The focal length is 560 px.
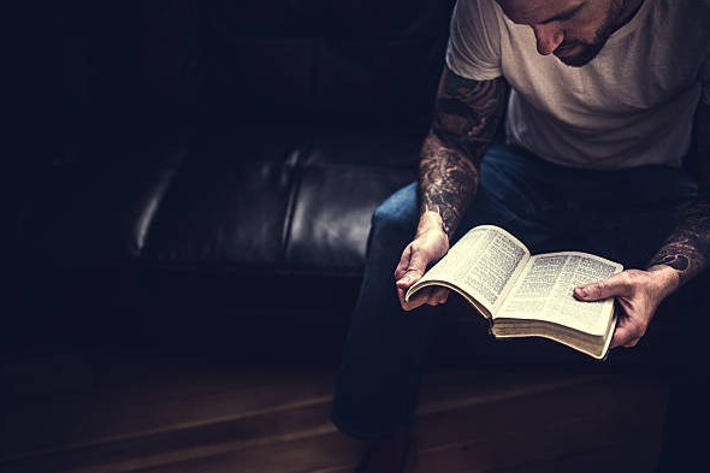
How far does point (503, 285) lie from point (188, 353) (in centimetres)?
97

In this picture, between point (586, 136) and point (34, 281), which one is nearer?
point (586, 136)

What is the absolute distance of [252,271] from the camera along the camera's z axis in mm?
1186

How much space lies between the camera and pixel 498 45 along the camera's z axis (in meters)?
1.00

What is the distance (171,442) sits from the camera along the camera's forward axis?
1.28 meters

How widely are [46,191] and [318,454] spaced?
0.90 metres

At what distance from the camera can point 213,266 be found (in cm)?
120

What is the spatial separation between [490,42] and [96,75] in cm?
111

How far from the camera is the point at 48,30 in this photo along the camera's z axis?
4.89 feet

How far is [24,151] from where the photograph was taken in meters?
1.47

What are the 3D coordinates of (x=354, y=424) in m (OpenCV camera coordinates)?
(0.00, 0.35, 1.03)

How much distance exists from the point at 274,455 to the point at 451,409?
0.42 meters

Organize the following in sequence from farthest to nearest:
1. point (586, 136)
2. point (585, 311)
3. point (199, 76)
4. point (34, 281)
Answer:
point (199, 76) > point (34, 281) > point (586, 136) > point (585, 311)

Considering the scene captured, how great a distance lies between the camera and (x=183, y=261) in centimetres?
120

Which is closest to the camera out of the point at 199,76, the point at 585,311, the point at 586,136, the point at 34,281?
the point at 585,311

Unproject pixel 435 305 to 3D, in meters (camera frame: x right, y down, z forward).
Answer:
(0.14, 0.12, 0.96)

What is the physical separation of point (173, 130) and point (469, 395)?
1067 millimetres

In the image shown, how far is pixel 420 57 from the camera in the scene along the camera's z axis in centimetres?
139

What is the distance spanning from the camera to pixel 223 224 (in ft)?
4.04

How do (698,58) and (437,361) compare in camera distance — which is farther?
(437,361)

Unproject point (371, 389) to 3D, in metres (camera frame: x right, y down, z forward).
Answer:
(0.03, 0.28, 1.00)

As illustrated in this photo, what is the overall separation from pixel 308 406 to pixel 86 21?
3.82ft
